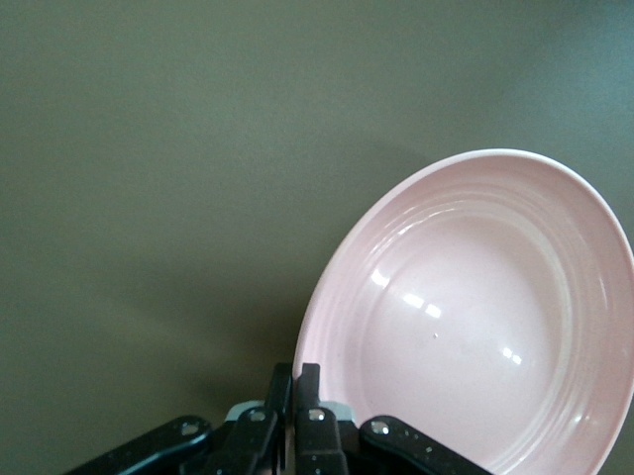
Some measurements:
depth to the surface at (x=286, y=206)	9.3 inches
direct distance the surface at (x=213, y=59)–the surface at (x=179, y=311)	6.1 inches
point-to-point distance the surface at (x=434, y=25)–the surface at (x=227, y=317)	8.7 inches
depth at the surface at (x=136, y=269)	9.2 inches
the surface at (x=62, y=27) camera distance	8.7 inches
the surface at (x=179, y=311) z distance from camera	9.3 inches
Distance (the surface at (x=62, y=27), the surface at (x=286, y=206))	6.5 inches
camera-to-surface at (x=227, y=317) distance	9.4 inches
